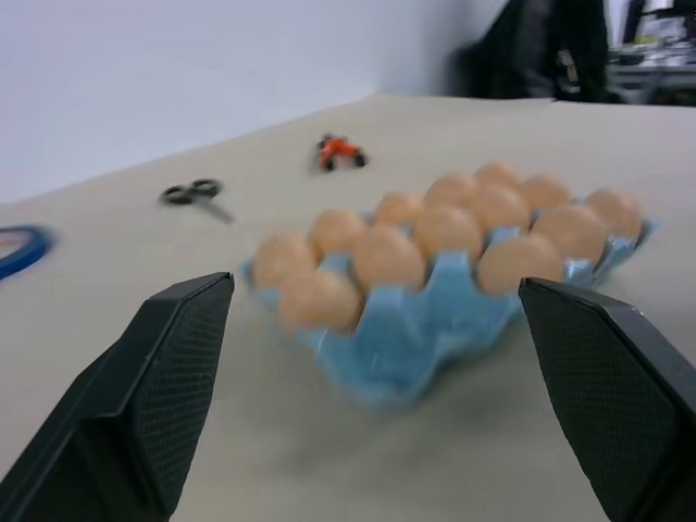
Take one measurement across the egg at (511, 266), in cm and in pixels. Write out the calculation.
Actual size ≈ 4.1 cm
Edges: (476, 276), (559, 253)
Apparent size = √((559 - 476)² + (276 - 253)²) = 86 px
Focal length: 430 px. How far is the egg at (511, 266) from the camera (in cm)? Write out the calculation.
Depth = focal length · actual size / apparent size = 430 · 4.1 / 86 = 20.5 cm
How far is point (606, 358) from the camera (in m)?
0.072
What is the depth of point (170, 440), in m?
0.068
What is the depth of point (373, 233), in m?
0.233
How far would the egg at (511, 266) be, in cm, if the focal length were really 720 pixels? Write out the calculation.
Depth = focal length · actual size / apparent size = 720 · 4.1 / 86 = 34.3 cm
